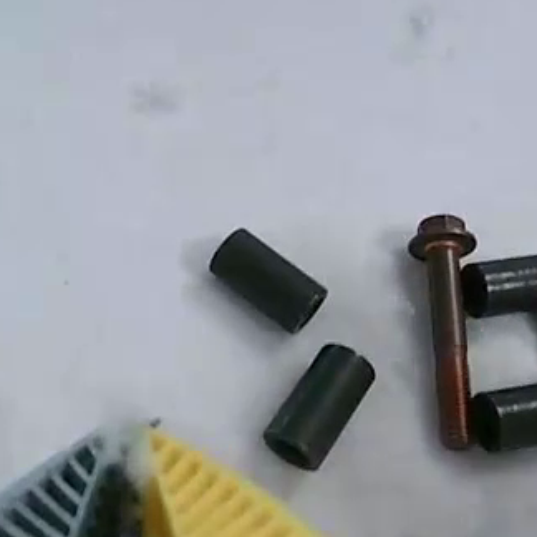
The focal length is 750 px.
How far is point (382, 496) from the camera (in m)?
0.21
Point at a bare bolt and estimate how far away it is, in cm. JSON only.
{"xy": [448, 328], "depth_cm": 22.5}
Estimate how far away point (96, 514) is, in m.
0.11
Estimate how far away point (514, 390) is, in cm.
21.5
